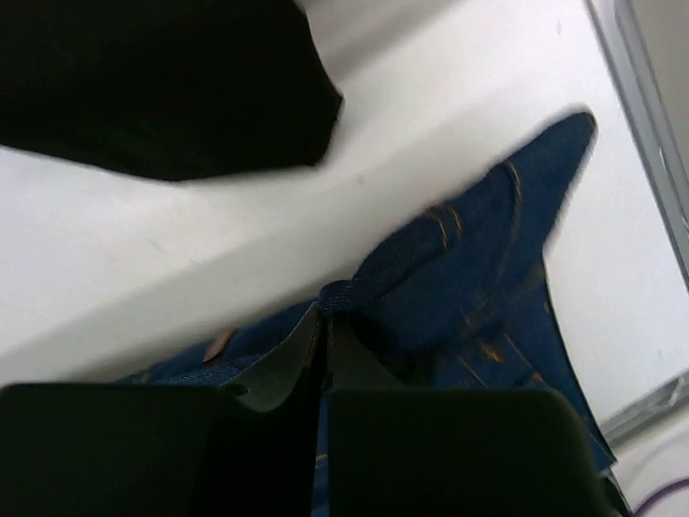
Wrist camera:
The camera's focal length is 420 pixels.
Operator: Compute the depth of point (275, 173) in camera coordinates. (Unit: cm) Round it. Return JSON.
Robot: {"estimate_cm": 28}
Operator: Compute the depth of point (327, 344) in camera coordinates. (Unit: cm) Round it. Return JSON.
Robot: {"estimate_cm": 11}
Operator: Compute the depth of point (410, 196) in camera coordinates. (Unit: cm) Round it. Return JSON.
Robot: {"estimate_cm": 29}
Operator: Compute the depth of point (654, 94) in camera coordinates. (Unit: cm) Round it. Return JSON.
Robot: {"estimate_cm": 30}
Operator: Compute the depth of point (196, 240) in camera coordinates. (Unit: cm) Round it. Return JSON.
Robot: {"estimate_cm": 28}
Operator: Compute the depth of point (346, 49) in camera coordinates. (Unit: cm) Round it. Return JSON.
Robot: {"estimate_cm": 26}
